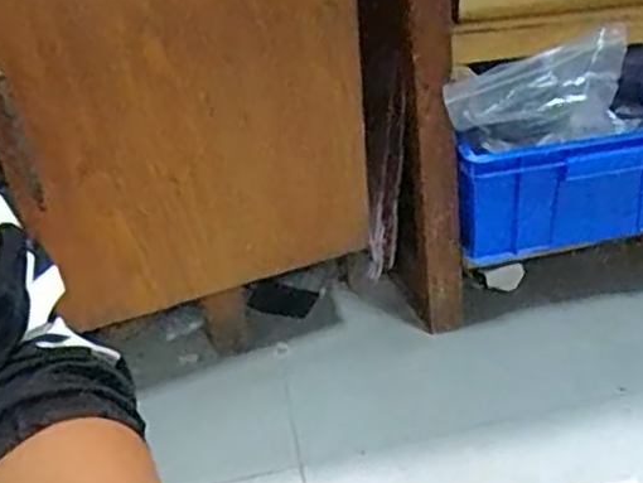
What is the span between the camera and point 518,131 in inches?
34.01

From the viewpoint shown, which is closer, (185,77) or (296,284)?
(185,77)

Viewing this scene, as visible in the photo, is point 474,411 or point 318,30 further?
point 474,411

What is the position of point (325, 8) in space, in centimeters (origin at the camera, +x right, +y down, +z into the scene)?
(0.7, -22.3, 79.0)

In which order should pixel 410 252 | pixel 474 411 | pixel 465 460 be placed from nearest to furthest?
pixel 465 460 < pixel 474 411 < pixel 410 252

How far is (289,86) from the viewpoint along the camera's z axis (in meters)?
0.79

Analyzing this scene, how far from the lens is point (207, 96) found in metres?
0.79

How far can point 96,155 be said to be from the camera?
0.78m

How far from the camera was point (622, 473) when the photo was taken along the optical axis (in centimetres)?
77.9

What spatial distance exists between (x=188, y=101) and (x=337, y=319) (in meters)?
0.40

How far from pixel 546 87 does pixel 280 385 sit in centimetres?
47.8

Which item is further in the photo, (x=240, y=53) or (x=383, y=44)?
(x=383, y=44)

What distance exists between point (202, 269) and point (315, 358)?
0.22 metres

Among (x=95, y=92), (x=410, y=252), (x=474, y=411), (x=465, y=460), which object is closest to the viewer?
(x=95, y=92)

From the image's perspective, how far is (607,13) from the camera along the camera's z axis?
2.941 ft

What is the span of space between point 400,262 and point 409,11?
389mm

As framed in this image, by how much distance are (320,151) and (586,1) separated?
35.0 cm

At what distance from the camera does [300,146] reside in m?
0.84

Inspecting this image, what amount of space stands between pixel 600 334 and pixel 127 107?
61.4 cm

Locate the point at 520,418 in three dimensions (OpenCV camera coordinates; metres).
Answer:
(0.231, 0.205, 0.889)

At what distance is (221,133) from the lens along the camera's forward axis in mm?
814

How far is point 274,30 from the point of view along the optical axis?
77.6 cm

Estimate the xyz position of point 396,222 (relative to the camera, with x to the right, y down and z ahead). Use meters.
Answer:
(0.100, -0.024, 1.045)
